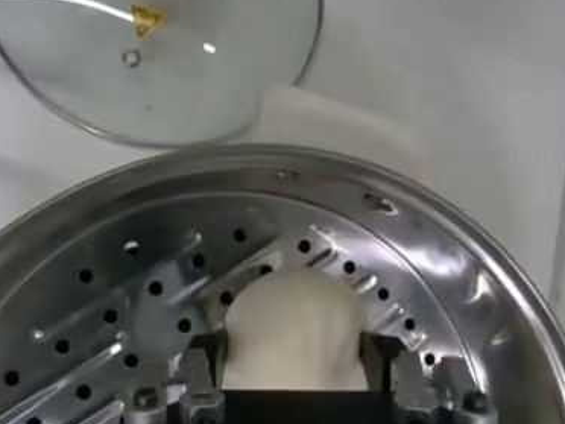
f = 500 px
How far off is the tray at 84,354 from whoever took this picture? -> 0.225 meters
Order the spot at pixel 562,280 and the spot at pixel 536,309 by distance to the camera: which is closest? -> the spot at pixel 536,309
Of the spot at pixel 350,249 and the spot at pixel 72,170, which one is farther from the camera? -> the spot at pixel 72,170
What is the direct line distance between the tray at 84,354 and the spot at pixel 536,309? -> 0.208 meters
Does the spot at pixel 268,69 lie beyond 0.7 meters of the camera? -> no
Compute the depth of the spot at pixel 348,73 in camera coordinates. -> 0.472 meters
what is distance of the spot at pixel 342,233 to the camera -> 0.252 meters
How far is the spot at pixel 72,170 away from the spot at pixel 342,233? -> 0.240 meters
